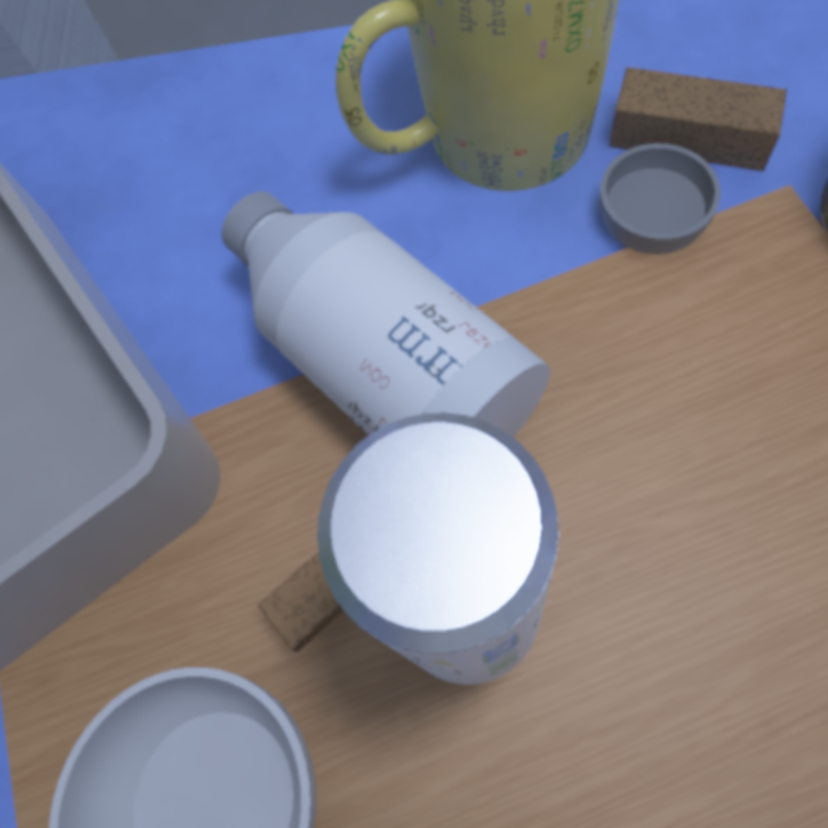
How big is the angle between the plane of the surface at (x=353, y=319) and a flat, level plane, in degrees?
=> About 18 deg.
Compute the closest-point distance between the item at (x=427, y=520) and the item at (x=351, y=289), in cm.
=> About 1.0 centimetres.
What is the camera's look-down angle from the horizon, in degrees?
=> About 67 deg.
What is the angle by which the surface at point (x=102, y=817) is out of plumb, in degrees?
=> About 27 deg.
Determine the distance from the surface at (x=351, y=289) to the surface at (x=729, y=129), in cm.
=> About 18.7 centimetres.
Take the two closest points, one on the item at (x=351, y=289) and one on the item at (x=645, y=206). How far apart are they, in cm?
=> About 8.0 centimetres.
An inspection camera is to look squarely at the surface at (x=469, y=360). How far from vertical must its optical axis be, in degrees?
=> About 11 deg.
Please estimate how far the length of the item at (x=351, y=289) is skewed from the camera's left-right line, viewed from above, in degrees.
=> About 45 deg.
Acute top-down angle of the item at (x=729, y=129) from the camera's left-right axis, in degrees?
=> About 17 deg.
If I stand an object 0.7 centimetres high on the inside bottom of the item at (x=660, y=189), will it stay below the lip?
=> Yes.
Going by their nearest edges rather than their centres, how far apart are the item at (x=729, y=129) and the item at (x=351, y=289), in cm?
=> About 12.1 centimetres.
